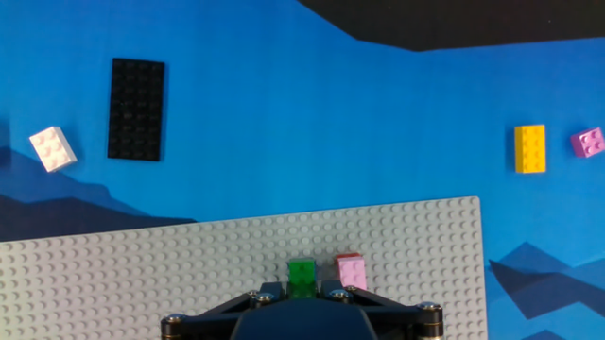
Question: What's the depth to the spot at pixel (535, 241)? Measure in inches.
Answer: about 12.1 in

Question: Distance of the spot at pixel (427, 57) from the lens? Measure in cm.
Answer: about 29.4 cm

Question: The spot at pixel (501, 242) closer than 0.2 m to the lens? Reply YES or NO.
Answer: NO

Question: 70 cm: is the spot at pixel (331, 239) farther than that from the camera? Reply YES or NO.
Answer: NO

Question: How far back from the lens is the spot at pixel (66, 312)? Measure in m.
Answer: about 0.281 m

